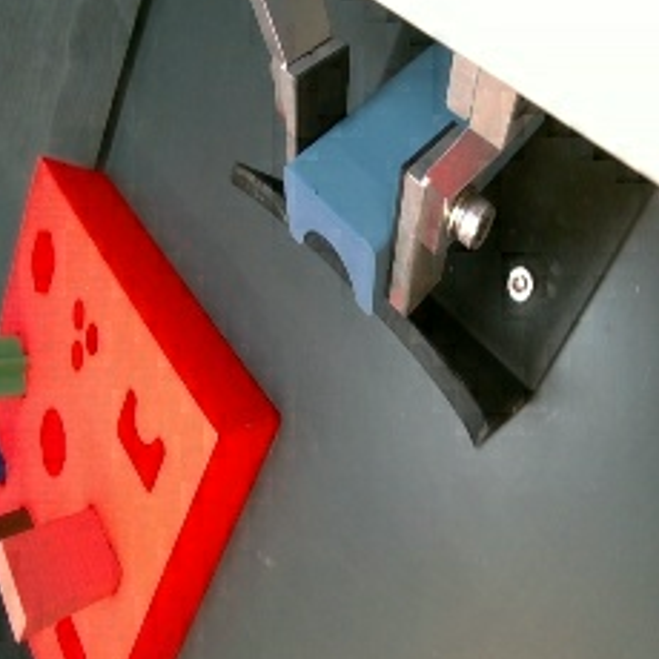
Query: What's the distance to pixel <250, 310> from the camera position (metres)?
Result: about 0.274 metres
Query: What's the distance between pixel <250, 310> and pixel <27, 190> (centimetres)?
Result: about 22.0 centimetres
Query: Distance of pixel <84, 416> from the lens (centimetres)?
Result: about 28.6 centimetres
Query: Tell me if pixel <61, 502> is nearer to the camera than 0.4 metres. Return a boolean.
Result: true
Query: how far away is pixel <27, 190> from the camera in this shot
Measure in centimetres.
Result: about 35.3 centimetres
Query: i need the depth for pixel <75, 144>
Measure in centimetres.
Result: about 34.6 centimetres
